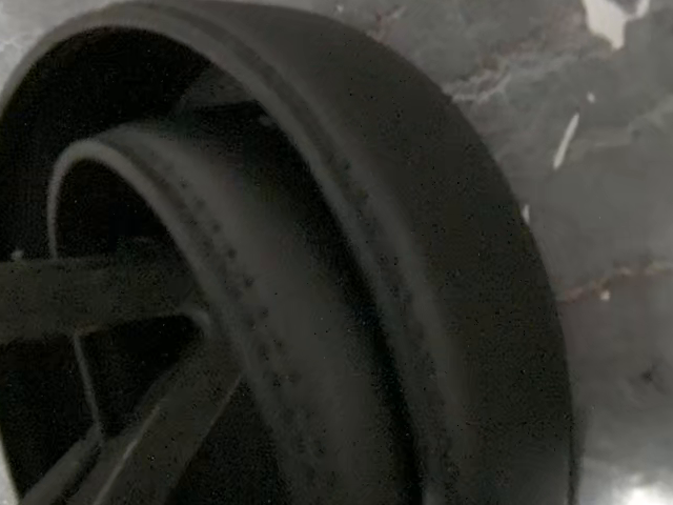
Question: Tell me the distance from the camera to the surface at 398,287. (Unit: centimetres) Round it.
Answer: 9

Question: What is the distance between the surface at 353,227 and the surface at 404,489, measured point to point (centimetres)? Round it.
Answer: 3

Question: How far from the camera would you say the coil near 412,261 is (centimetres)? Round it.
Answer: 9

Question: what's the real distance the surface at 623,450 to the coil near 412,261
(Unit: centimetres) Round it.
Answer: 4

Question: Give me the depth of the surface at 408,322. (Unit: centimetres) Round it.
Answer: 9

Question: I'd like the distance from the camera to the surface at 347,226. (Unit: centimetres) Round it.
Answer: 9

Question: Looking at this photo, what's the depth of the surface at 626,400 (centimetres)? Round it.
Answer: 10

